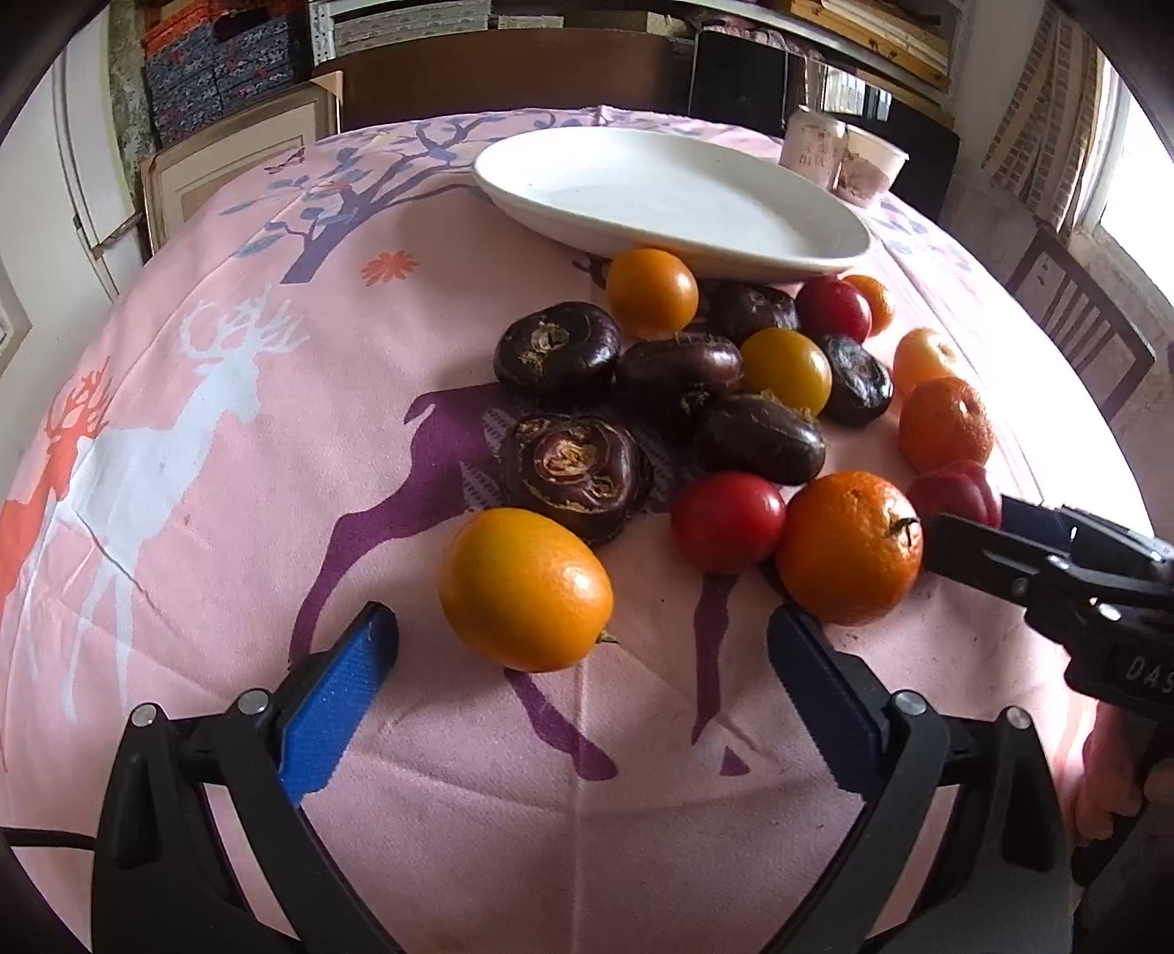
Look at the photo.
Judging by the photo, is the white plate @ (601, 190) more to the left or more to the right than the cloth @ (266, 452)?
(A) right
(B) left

(A) right

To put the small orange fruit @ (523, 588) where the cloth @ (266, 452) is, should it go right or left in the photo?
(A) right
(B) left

(B) left

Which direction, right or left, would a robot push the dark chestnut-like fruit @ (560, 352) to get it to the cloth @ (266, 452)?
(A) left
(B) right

(A) left

